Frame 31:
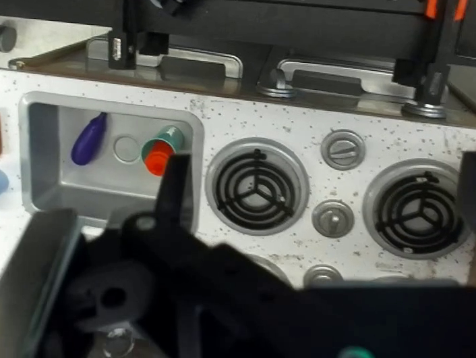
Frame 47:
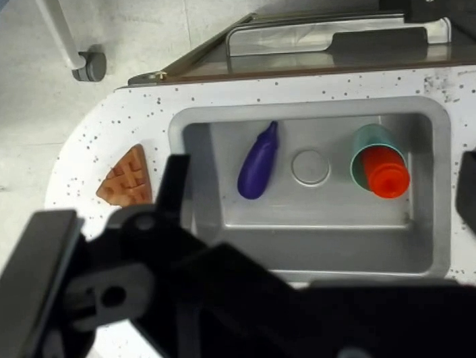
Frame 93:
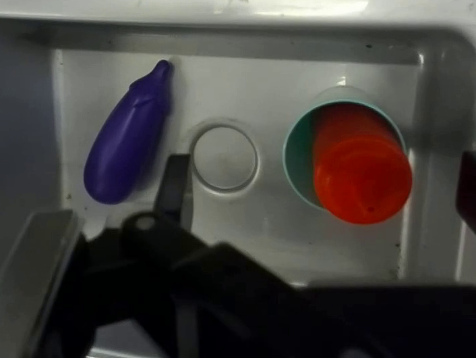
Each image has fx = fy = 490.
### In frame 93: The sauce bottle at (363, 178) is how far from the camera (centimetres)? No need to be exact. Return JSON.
{"answer_cm": 15}

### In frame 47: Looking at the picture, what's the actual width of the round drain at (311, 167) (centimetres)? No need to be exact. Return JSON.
{"answer_cm": 4}

